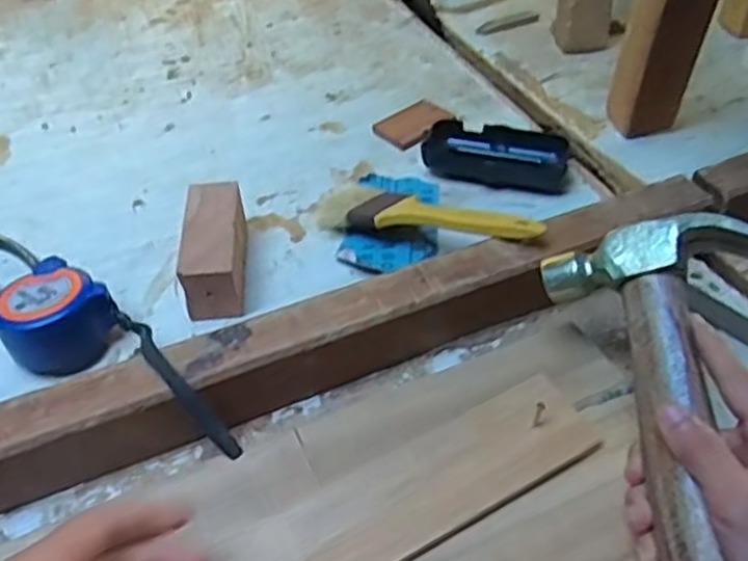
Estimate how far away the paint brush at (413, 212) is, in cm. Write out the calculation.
Edge pixels: (314, 210), (544, 224)
True size across the view: about 15.5 cm
Size in the image = sqrt((544 - 314)^2 + (224 - 210)^2) = 230 px
Focal length: about 740 px
Distance = focal length * true size / size in the image = 740 * 15.5 / 230 = 49.9 cm
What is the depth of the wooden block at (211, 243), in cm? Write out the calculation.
Edge pixels: (215, 182), (208, 320)
True size across the view: about 9.2 cm
Size in the image = sqrt((215 - 208)^2 + (320 - 182)^2) = 138 px
Distance = focal length * true size / size in the image = 740 * 9.2 / 138 = 49.3 cm
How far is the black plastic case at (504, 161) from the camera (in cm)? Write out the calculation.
Edge pixels: (420, 146), (568, 166)
True size across the view: about 11.8 cm
Size in the image = sqrt((568 - 420)^2 + (166 - 146)^2) = 149 px
Distance = focal length * true size / size in the image = 740 * 11.8 / 149 = 58.6 cm
